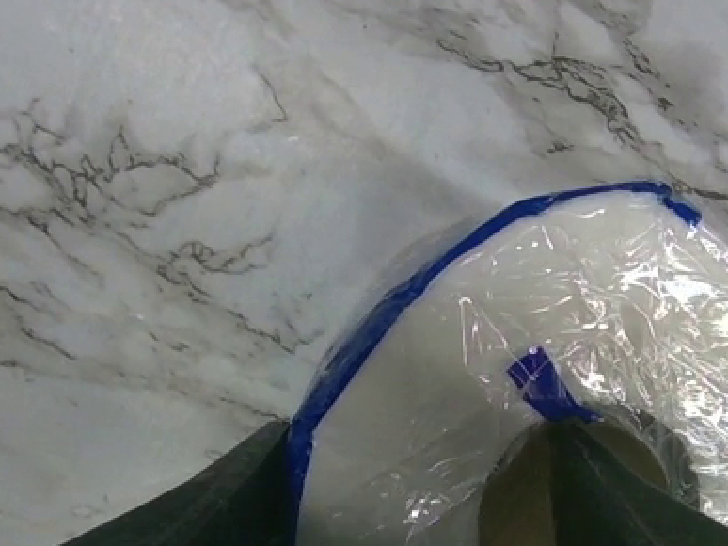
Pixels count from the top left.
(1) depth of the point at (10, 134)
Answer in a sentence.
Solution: The point at (10, 134) is at a depth of 22.9 cm.
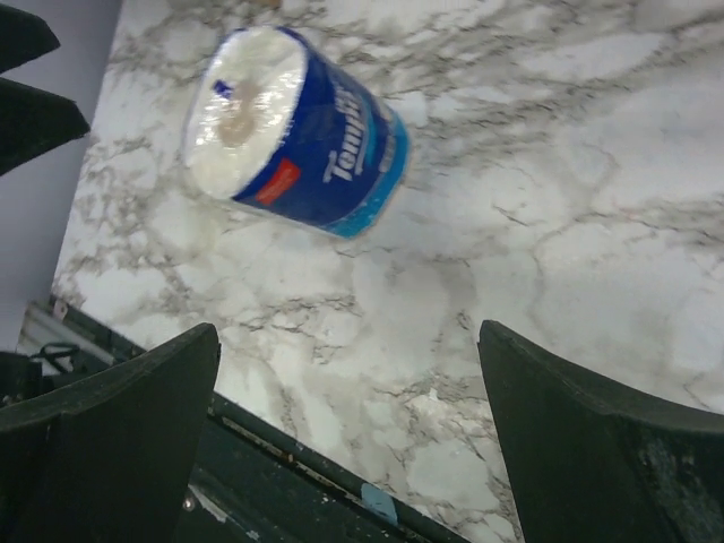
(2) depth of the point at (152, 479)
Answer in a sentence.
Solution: The point at (152, 479) is at a depth of 10.1 cm.
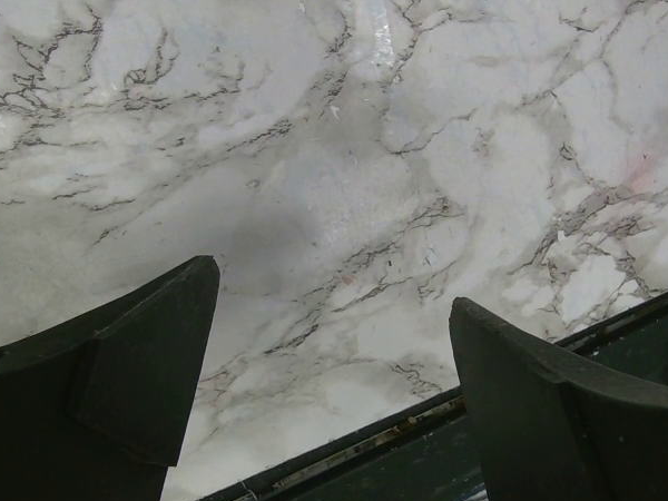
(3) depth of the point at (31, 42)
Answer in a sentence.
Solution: The point at (31, 42) is at a depth of 16.4 cm.
